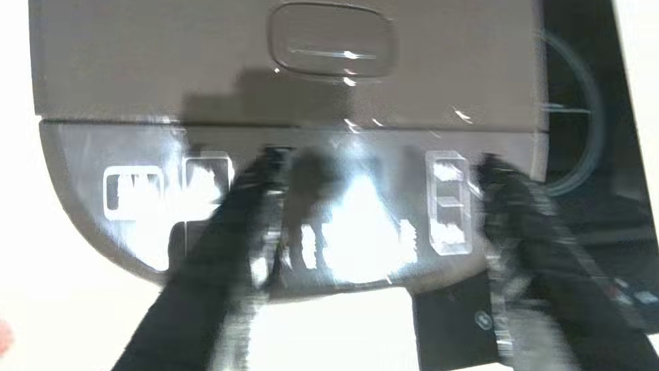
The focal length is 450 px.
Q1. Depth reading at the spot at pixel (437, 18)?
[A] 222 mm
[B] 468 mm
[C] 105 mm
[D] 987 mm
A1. [A] 222 mm

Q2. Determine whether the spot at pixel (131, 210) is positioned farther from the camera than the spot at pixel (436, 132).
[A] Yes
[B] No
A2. [B] No

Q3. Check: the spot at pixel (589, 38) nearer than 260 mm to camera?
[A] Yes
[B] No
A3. [B] No

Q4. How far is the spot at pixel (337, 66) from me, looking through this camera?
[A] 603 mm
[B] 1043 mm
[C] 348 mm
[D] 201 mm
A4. [D] 201 mm

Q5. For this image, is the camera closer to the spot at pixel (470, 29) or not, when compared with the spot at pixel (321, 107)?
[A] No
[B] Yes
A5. [A] No

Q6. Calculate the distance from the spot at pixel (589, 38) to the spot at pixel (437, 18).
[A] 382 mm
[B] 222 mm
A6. [A] 382 mm

